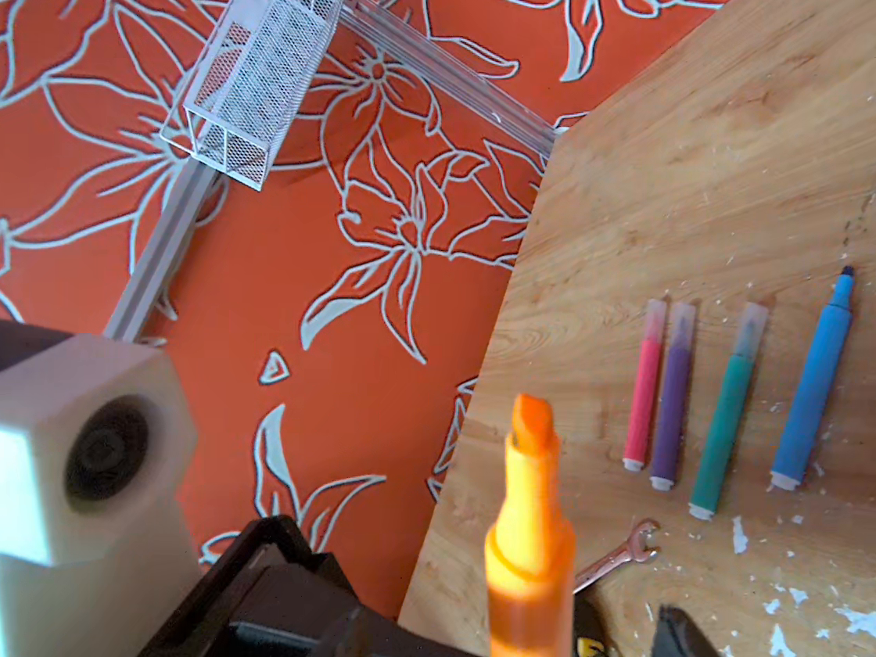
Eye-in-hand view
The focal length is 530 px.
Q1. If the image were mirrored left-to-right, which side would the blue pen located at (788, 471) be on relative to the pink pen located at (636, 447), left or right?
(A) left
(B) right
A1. A

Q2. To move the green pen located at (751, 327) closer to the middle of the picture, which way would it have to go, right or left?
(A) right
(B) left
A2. B

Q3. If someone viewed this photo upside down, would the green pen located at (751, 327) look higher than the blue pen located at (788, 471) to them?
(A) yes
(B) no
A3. B

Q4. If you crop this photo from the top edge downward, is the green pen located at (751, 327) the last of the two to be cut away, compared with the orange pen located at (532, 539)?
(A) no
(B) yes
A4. A

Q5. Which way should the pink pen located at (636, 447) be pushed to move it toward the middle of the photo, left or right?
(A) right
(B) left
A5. B

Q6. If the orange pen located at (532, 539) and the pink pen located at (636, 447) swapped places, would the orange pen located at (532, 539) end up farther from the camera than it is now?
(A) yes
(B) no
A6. A

